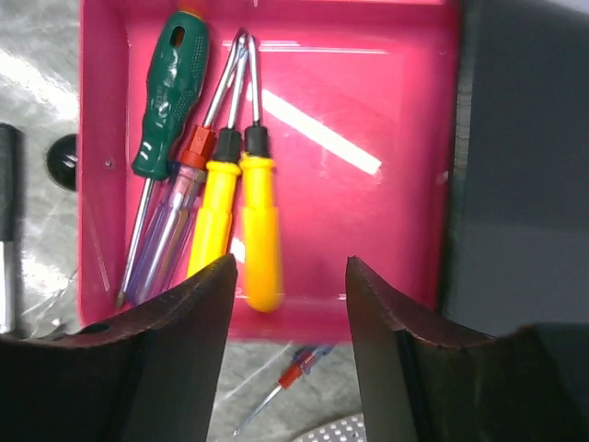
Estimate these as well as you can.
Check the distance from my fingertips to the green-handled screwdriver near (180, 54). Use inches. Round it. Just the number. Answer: 5
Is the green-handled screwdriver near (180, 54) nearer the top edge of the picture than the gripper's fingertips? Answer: yes
